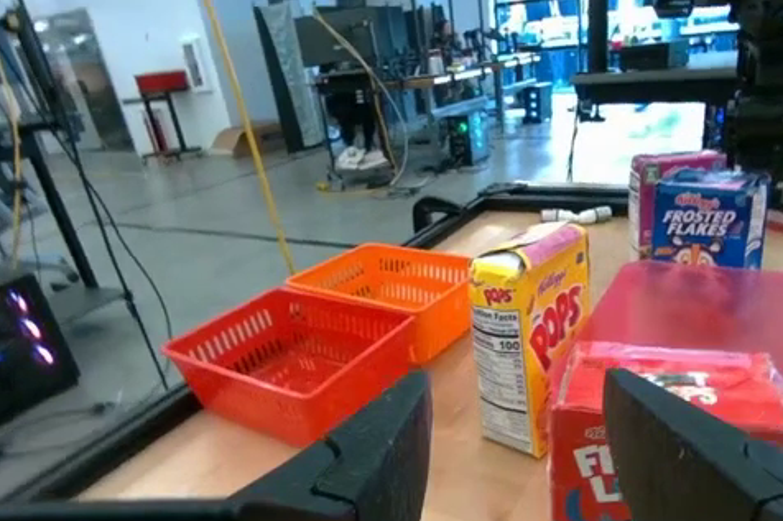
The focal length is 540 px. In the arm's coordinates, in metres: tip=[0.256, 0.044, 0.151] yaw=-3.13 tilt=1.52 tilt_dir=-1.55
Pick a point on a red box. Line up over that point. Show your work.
Red box: pixel (589, 490)
Going straight down, the gripper lands: below the image
Gap right in the image ~ 0.026 m
Gap up in the image ~ 0.048 m
Image right, in the arm's axes = (cos(yaw), sin(yaw)) = (cos(-3.13), sin(-3.13)) = (-1.000, -0.012)
Image up, in the arm's axes = (-sin(yaw), cos(yaw)) = (0.012, -1.000)
Move = gap right * image right + gap up * image up = 0.026 * (-1.000, -0.012) + 0.048 * (0.012, -1.000) = (-0.025, -0.048) m
Target = tip + move = (0.256, 0.044) + (-0.025, -0.048) = (0.231, -0.004) m
Length of the move = sqrt((-0.025)**2 + (-0.048)**2) = 0.054 m
Lined up before the move (within 0.02 m)? 0.054 >= 0.02, so no
